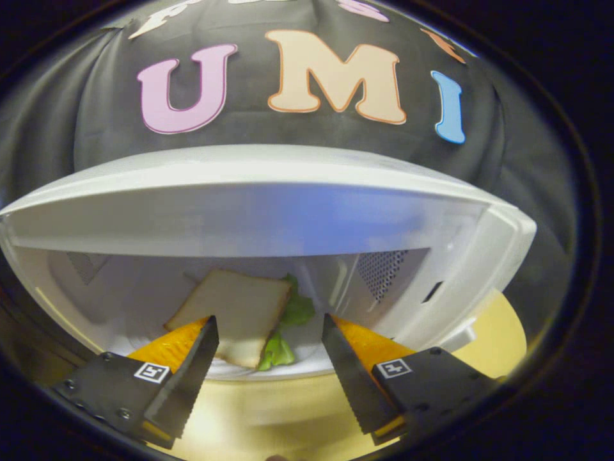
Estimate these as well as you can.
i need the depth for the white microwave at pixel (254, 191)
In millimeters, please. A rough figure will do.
roughly 62mm
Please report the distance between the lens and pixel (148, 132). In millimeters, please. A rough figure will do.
roughly 338mm
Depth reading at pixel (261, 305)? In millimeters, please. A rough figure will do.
roughly 189mm
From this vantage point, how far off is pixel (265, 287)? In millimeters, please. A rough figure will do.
roughly 211mm
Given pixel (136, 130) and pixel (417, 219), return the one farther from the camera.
pixel (136, 130)
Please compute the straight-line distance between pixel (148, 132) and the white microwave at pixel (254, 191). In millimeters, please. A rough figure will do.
roughly 533mm
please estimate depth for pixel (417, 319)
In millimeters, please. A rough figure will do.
roughly 137mm
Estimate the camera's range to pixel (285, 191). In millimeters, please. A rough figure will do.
roughly 65mm
